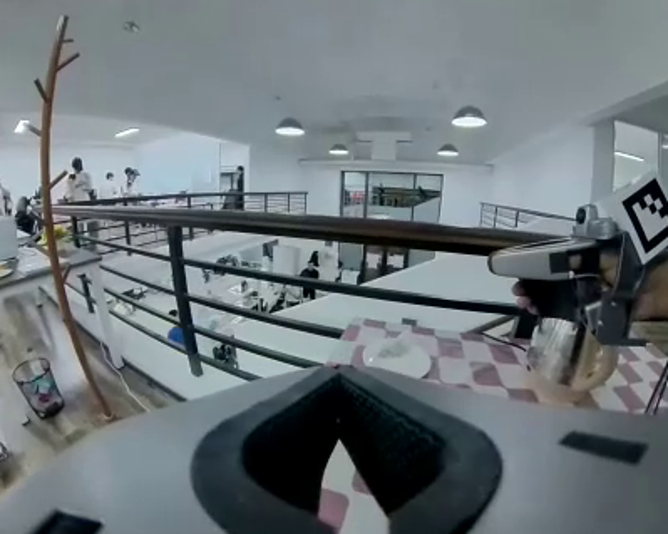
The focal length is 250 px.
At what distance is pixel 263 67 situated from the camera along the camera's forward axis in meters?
3.415

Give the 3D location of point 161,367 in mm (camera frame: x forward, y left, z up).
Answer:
(1290, 1013, -617)

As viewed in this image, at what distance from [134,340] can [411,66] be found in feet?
16.181

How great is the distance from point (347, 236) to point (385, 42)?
3763 mm

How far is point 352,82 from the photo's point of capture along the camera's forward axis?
3941 mm

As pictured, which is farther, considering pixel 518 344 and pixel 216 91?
pixel 216 91

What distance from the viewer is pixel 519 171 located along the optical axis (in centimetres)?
416.1

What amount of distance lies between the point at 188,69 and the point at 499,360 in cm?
483.4

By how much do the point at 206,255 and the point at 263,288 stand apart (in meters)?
2.577

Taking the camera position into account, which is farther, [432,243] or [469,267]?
[469,267]

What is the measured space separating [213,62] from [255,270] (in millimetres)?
4240

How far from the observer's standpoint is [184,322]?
3.784ft

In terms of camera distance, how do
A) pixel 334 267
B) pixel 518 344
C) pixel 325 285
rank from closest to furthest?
pixel 518 344
pixel 325 285
pixel 334 267

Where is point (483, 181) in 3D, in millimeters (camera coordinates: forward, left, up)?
(6098, -4111, 2276)

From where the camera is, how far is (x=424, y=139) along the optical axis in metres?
5.941

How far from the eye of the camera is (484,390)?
46.0 centimetres

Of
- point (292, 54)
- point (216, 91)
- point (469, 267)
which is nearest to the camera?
point (469, 267)

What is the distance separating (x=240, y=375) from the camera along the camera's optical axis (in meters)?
1.142

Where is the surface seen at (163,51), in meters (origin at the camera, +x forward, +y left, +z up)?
(2.321, 2.368, 2.916)

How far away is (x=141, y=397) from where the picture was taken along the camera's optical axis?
1152 millimetres

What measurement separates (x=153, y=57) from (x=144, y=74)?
0.275 meters

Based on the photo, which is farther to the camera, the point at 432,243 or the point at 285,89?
the point at 285,89

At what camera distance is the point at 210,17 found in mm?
2135
